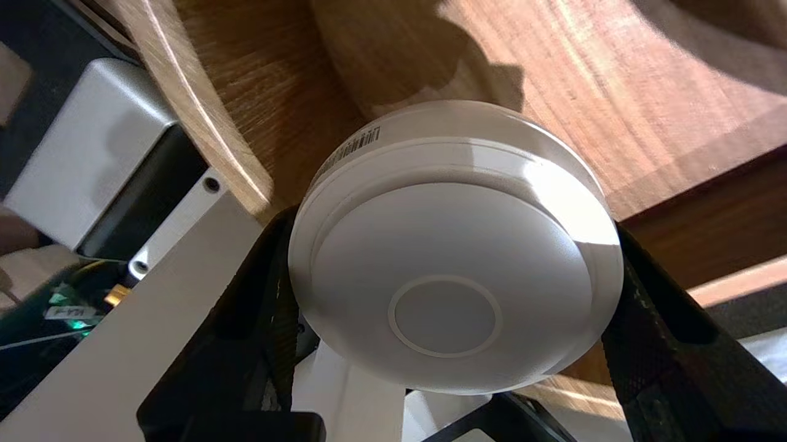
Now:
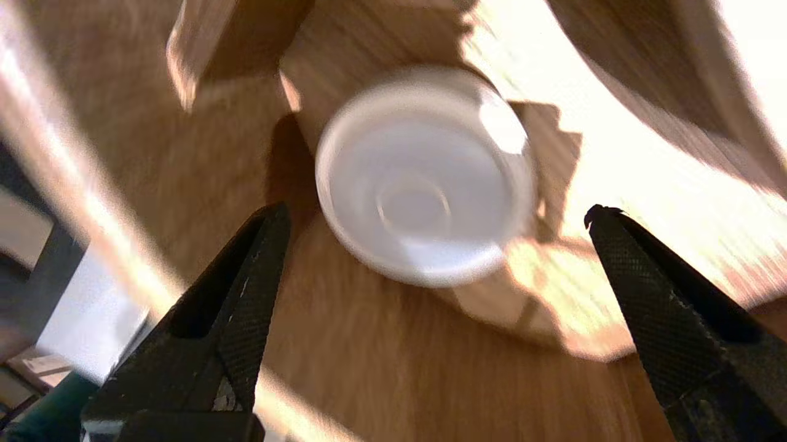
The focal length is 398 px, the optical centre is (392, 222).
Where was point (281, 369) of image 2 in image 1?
[282, 180]
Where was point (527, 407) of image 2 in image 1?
hidden
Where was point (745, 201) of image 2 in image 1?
[706, 87]
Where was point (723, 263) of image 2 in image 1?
[681, 149]
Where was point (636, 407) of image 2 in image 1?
hidden
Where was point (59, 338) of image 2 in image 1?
[32, 207]
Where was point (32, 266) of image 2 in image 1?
[6, 126]
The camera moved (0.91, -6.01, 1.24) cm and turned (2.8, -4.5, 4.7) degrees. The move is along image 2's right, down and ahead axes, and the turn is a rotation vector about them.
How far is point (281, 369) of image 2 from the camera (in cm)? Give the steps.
Match in image 1: (282, 180)
Lens distortion: small
Without the rotation = (282, 180) rotated by (-2.8, 4.5, -4.7) degrees = (313, 208)
Disparity in y = 208 - 369 = -161 px
Pixels from centre = 208 - 222 = -14 px
Depth = (focal length * move down - pixels from centre * move ahead) / disparity = (398 * (-6.01) - (-14) * 1.24) / (-161) = (-2391.98 - (-17.36)) / (-161) = -2374.62 / (-161) = 14.7 cm
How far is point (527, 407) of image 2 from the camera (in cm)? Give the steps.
Match in image 1: hidden, so can't triangulate
Depth: about 20.4 cm
